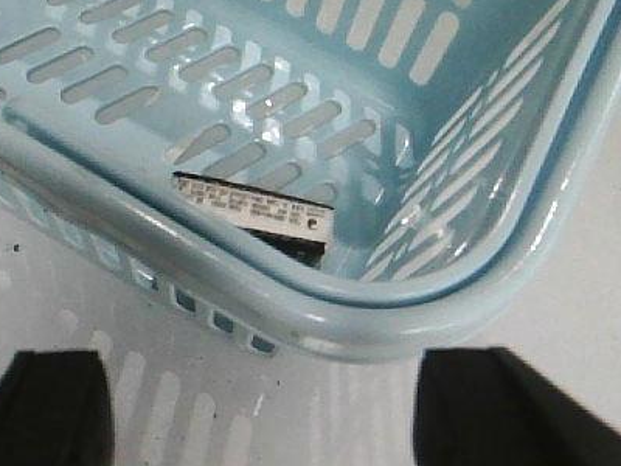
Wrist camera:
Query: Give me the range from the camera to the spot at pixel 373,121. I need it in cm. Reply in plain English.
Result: Around 42.4 cm.
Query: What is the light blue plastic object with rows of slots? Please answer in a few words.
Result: A plastic basket
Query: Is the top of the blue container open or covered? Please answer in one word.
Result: Open
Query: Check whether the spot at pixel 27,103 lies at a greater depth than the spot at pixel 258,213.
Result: yes
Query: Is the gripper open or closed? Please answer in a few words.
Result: The gripper is open.
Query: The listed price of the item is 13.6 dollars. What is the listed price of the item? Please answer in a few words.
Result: 13.6 dollars
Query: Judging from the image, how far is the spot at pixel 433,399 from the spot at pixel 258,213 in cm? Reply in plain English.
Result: About 22.9 cm apart.
